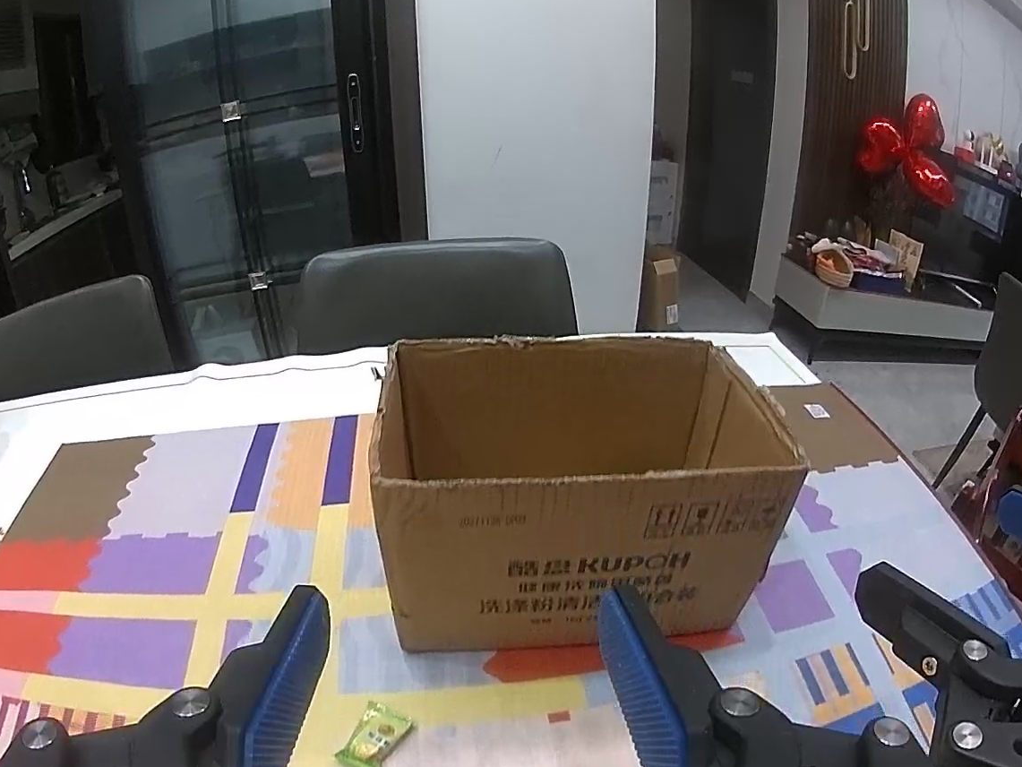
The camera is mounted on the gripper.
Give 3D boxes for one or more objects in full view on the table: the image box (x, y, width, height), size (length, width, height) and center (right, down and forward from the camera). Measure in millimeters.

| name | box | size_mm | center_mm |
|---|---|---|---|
| brown cardboard box | [369, 338, 437, 313] | [245, 157, 154] | [45, 73, 357] |

